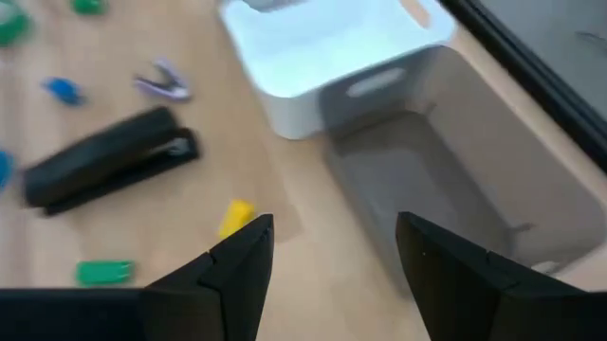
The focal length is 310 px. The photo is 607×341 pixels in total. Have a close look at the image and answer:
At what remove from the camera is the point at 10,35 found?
0.379 metres

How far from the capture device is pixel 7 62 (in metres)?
0.373

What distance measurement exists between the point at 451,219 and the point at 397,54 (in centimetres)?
15.9

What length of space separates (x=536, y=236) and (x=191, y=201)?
30.8 centimetres

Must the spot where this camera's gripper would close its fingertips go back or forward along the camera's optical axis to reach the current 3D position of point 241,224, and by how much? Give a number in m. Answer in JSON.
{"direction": "forward", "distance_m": 0.157}

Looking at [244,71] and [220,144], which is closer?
[220,144]

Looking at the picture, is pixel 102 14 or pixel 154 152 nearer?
pixel 154 152

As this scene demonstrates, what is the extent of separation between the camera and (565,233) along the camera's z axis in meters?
0.229

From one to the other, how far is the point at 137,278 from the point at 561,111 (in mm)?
452

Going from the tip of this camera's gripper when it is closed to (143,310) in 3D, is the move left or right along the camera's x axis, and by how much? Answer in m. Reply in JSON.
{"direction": "left", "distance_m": 0.029}

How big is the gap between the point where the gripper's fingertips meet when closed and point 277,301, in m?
0.174

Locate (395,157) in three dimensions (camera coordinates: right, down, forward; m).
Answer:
(0.094, -0.014, 0.314)

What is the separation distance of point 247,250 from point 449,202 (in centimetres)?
26.7

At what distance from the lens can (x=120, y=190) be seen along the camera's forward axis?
29.8 cm

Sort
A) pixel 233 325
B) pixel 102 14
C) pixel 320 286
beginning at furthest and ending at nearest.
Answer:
pixel 102 14 → pixel 320 286 → pixel 233 325

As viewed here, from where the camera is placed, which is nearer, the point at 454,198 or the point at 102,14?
the point at 454,198

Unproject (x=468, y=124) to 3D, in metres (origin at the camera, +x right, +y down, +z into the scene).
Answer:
(0.154, -0.044, 0.285)

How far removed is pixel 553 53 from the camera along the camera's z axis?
1.455 m

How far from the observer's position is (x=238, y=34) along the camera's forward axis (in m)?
0.291

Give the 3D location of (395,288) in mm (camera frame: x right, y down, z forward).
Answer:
(78, 100, 258)

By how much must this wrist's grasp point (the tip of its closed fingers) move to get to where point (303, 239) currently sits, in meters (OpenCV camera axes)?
(-0.011, 0.044, 0.168)

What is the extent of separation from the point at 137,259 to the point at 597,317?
30.2cm

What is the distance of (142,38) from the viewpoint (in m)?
0.391

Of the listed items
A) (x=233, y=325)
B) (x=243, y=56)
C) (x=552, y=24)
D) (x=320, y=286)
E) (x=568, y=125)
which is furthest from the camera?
(x=552, y=24)

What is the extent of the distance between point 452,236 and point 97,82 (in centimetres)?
41.7

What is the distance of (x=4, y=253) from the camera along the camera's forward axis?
0.890ft

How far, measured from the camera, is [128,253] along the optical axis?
0.271 metres
